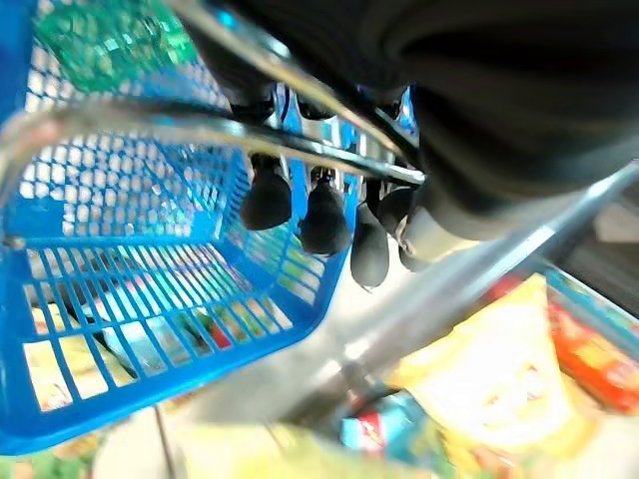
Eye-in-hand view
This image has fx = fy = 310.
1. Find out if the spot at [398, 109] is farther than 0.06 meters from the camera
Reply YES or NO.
YES
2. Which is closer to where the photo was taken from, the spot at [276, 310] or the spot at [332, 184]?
The spot at [332, 184]
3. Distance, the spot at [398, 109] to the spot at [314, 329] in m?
0.266 meters
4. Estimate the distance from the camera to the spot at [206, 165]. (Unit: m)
0.364 meters
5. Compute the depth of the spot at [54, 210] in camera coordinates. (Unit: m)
0.299 meters
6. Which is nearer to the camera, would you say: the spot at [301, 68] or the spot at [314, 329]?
The spot at [301, 68]
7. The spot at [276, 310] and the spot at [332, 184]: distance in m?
0.260 meters
